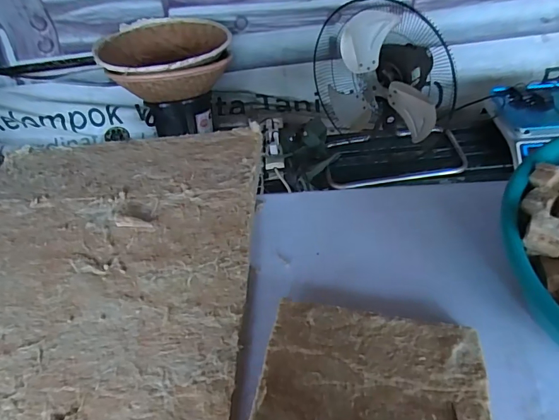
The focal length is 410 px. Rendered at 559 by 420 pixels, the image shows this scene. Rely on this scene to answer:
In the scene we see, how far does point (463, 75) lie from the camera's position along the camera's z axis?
1.515m

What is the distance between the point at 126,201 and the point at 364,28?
0.733 m

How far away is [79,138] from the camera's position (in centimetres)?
174.9

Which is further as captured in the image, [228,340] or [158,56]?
[158,56]

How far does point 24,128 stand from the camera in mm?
1770

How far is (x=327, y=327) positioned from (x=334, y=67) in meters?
0.949

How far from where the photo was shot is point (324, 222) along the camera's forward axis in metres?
0.658

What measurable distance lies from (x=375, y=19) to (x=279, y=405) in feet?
3.035

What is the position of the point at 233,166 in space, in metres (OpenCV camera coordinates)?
(-0.082, -0.077, 0.726)

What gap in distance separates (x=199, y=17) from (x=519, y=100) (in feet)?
3.586

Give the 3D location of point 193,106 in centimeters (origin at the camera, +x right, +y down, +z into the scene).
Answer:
(-30.6, -36.7, 146.1)

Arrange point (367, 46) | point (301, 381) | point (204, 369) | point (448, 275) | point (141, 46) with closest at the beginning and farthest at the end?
1. point (301, 381)
2. point (204, 369)
3. point (448, 275)
4. point (367, 46)
5. point (141, 46)

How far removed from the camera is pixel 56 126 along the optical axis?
1.730 m

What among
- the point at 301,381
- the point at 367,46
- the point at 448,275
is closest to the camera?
the point at 301,381

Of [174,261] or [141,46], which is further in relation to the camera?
[141,46]

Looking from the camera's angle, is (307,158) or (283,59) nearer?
(307,158)

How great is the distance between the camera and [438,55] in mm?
1400

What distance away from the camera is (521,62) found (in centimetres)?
146.4

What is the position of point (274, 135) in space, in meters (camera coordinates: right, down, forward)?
(-0.016, -0.236, 1.311)

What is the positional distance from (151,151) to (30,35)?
1194mm

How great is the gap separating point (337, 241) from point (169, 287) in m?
0.260

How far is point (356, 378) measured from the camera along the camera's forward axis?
1.515 ft

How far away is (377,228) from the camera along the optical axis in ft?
2.096
